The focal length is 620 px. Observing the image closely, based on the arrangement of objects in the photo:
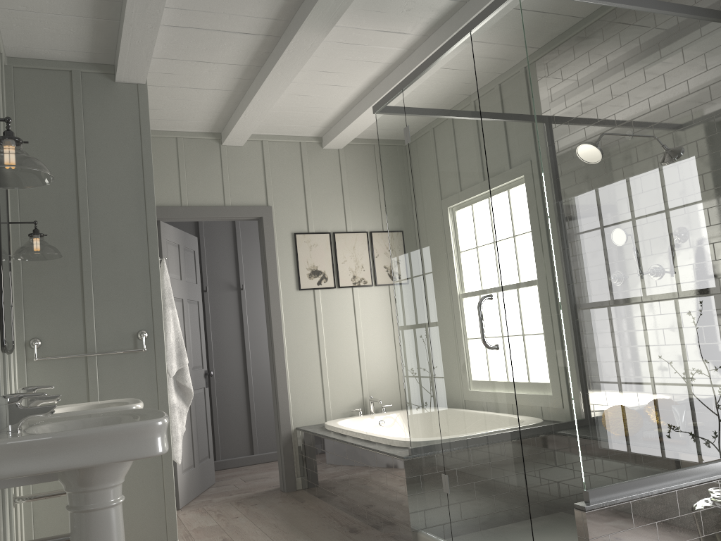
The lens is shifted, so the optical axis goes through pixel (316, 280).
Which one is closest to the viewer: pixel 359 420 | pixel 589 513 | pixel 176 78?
pixel 589 513

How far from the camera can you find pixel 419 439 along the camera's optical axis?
125 inches

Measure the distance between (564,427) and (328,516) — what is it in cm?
211

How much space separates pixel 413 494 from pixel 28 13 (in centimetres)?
305

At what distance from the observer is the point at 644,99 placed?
2.49m

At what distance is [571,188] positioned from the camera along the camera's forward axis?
2293mm

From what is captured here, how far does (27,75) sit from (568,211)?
2899 millimetres

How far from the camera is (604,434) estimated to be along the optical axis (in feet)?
7.22

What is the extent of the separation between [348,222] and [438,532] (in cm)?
274

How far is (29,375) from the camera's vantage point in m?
3.24

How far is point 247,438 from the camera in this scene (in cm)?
594

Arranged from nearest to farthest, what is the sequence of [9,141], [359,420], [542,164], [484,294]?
[9,141] → [542,164] → [484,294] → [359,420]

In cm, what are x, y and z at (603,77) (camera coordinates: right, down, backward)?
(112, -79, -242)

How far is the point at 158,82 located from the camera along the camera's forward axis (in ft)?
12.7

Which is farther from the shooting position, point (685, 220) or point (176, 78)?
point (176, 78)

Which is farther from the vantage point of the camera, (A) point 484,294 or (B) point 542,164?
(A) point 484,294

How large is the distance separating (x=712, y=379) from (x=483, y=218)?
108cm

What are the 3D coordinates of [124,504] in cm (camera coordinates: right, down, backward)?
(-103, 120, -332)

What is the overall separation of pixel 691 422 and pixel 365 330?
292cm

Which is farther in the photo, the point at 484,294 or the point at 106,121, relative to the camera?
the point at 106,121

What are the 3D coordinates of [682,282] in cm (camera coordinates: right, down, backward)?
(143, 1, -244)

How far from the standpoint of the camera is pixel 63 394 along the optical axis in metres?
3.28

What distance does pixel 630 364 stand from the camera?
7.50 feet
